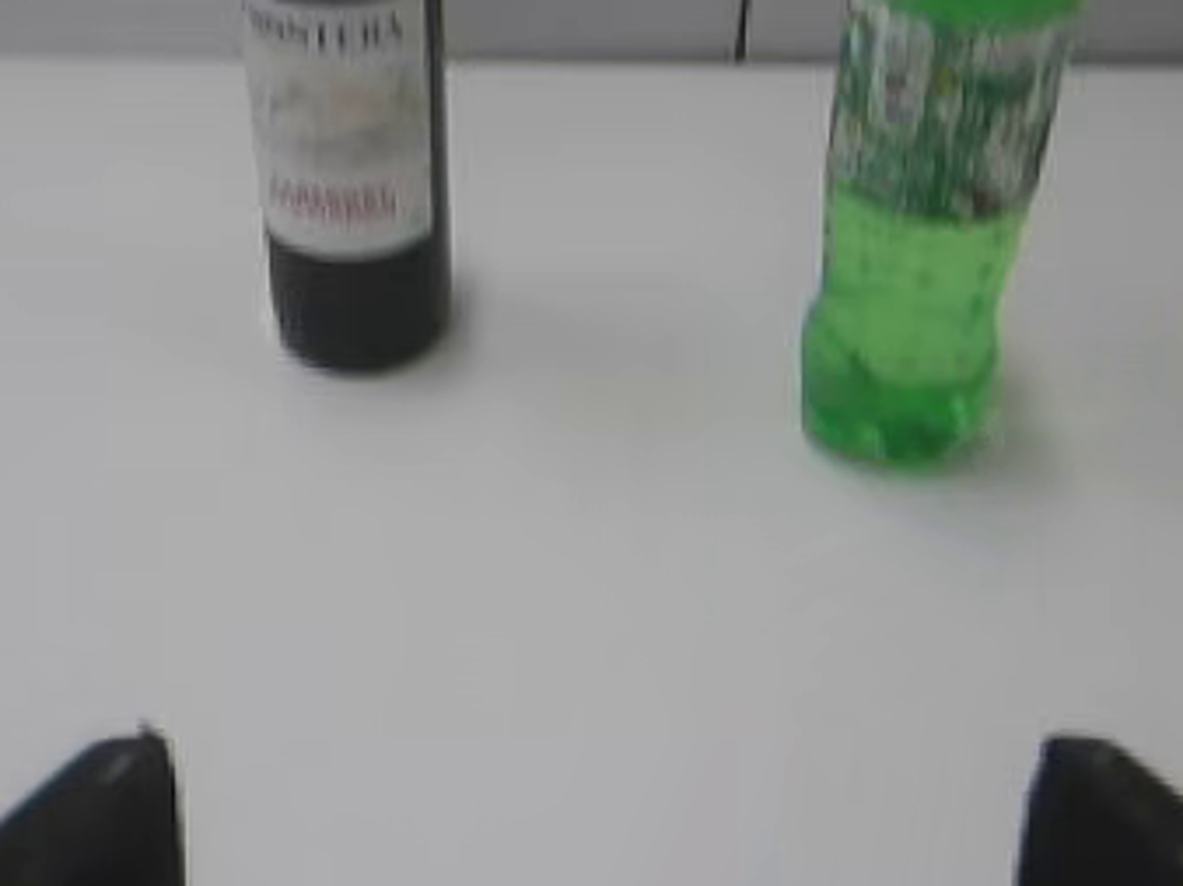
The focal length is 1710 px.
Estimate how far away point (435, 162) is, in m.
0.532
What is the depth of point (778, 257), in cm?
62.2
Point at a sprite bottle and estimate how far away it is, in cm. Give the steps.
Pixel: (943, 110)
Opposite edges: (847, 25), (1066, 53)
Size in pixels = √((1066 - 847)² + (53 - 25)²) = 221 px
Physical size ≈ 5.6 cm
Depth = focal length × physical size / size in pixels = 1710 × 5.6 / 221 = 43.3 cm
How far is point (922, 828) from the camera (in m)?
0.435
